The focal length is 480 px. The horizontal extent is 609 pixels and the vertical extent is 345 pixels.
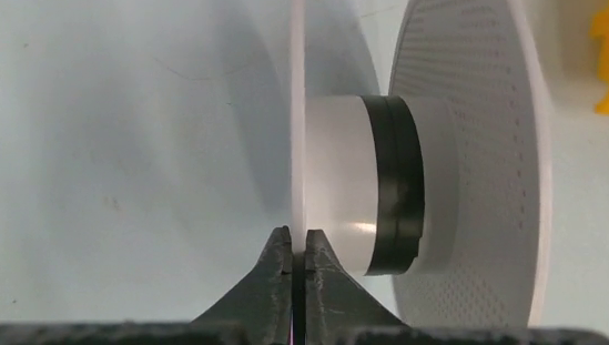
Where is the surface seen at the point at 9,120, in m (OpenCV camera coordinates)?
(-0.208, -0.037, 0.336)

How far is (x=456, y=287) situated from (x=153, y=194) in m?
0.230

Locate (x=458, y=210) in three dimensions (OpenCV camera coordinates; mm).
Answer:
(55, 13, 169)

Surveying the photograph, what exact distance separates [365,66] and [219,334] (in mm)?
295

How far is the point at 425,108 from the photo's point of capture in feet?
0.606

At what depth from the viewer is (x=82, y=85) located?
33.0 centimetres

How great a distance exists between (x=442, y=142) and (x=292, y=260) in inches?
3.48

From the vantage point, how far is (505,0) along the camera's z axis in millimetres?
138

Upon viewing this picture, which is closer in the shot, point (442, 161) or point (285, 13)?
point (442, 161)

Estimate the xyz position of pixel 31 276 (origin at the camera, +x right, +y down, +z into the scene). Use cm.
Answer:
(-19.7, 7.5, 34.2)

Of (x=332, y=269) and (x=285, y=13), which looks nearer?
(x=332, y=269)

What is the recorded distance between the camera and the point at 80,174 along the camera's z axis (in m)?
0.334

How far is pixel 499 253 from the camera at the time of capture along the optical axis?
14.0cm

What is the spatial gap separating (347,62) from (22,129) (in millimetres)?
232

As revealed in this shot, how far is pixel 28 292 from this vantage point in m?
0.343

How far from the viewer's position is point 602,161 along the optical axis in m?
0.307

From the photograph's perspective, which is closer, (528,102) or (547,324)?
(528,102)

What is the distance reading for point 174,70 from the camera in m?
0.324

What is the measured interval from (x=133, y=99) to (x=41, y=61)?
2.79 inches

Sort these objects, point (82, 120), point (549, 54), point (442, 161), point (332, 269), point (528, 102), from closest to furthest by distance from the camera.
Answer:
point (332, 269), point (528, 102), point (442, 161), point (549, 54), point (82, 120)

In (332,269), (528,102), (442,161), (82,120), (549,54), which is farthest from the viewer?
(82,120)

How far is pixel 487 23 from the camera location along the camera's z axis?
14.9cm

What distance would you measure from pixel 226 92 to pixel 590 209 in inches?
9.95
